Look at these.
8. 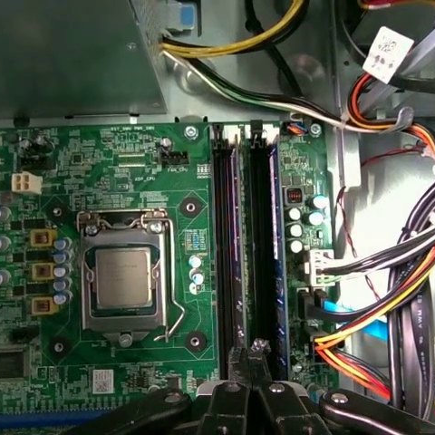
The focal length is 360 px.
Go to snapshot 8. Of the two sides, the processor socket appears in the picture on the left.
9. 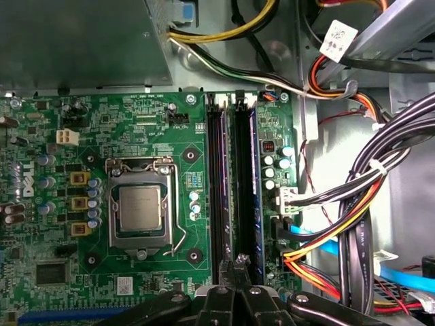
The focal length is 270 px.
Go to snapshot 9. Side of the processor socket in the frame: left.
